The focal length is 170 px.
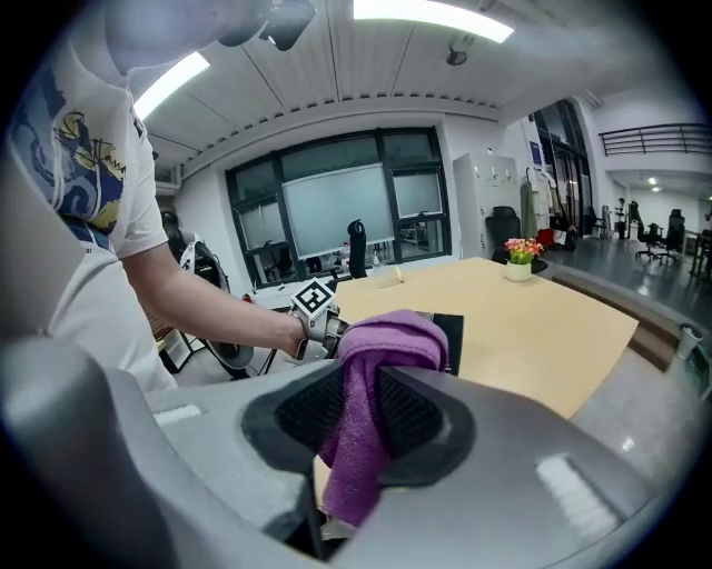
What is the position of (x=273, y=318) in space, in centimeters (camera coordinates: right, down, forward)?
(-15.7, 6.5, 28.0)

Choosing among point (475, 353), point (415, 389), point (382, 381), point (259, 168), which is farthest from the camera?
point (259, 168)

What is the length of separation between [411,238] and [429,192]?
795 mm

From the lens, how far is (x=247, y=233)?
2456 millimetres

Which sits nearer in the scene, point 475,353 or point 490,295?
point 475,353

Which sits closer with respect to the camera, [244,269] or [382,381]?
[382,381]

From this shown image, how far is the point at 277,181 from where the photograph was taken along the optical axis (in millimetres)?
2196

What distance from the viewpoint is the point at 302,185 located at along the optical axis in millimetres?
2290

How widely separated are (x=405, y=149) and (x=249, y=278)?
3.306m

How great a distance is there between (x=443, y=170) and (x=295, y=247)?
8.514ft

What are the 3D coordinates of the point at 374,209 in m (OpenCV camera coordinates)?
(0.205, -1.108, 2.448)

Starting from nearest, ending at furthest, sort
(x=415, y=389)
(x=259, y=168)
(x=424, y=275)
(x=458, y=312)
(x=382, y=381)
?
(x=415, y=389), (x=382, y=381), (x=458, y=312), (x=424, y=275), (x=259, y=168)

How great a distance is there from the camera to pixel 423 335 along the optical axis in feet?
0.340

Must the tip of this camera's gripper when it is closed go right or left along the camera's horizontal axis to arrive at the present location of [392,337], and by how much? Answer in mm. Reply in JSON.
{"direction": "right", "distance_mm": 27}

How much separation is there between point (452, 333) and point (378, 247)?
8.073 feet

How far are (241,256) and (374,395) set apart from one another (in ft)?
10.171

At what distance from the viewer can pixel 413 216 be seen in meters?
2.474

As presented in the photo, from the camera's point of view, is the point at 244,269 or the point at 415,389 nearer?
the point at 415,389

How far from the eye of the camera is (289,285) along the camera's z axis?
2.617 meters

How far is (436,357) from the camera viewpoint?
0.097 metres

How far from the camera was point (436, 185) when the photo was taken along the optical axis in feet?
7.687

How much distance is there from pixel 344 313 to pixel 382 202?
2.245 meters

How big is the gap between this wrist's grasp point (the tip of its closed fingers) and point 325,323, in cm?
19.0

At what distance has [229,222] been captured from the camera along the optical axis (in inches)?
86.52

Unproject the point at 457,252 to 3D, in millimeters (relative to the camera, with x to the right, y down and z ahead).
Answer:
(1485, -453, 2374)

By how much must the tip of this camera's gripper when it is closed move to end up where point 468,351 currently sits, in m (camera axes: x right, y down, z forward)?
(0.272, 0.118, 0.252)

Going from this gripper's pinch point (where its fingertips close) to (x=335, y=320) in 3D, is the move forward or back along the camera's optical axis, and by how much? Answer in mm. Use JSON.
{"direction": "forward", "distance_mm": 199}
